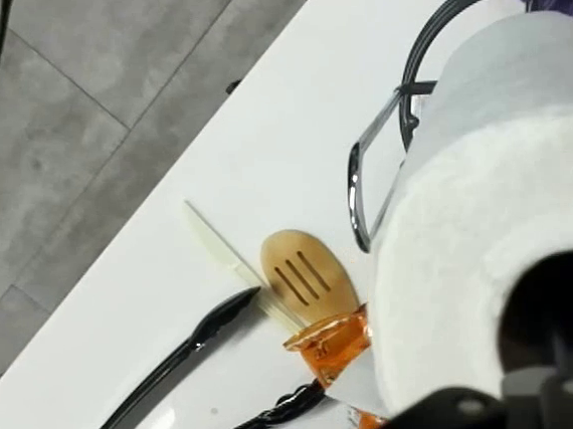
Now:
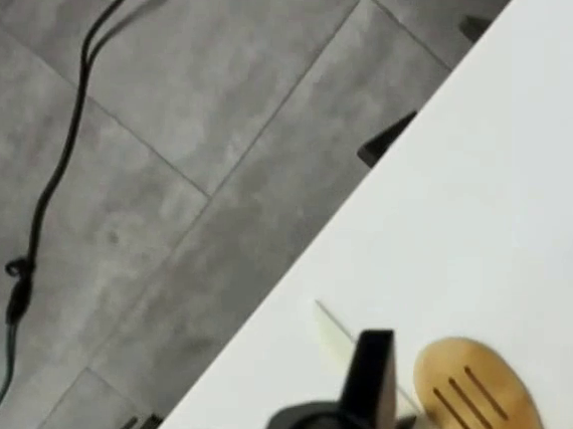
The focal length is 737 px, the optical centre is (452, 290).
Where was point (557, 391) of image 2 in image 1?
[366, 271]
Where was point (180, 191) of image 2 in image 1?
[100, 122]
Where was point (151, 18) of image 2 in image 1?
out of view
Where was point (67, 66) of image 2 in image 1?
out of view
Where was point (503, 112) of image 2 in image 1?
[318, 62]
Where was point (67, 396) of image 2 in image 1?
out of view
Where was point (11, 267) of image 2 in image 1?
out of view
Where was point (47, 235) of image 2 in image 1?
out of view
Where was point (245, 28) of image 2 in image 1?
out of view
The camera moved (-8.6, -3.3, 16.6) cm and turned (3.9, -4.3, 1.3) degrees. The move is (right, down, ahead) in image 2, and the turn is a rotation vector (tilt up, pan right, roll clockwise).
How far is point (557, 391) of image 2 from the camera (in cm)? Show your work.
Match in image 1: (366, 271)
Lens distortion: small
With the camera's turn undone = (366, 271) rotated by (-3.9, 4.3, -1.3) degrees = (422, 322)
Disparity in x = 422 − 557 = -135 px
Pixels from centre = 422 − 452 = -30 px
Depth = (focal length × move right − pixels from centre × move ahead) ÷ disparity = (737 × (-8.6) − (-30) × 16.6) ÷ (-135) = (-6338.2 − (-498)) ÷ (-135) = -5840.2 ÷ (-135) = 43.3 cm
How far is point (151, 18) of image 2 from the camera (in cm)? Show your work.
Match in image 1: out of view, so can't triangulate
Depth ≈ 123.9 cm
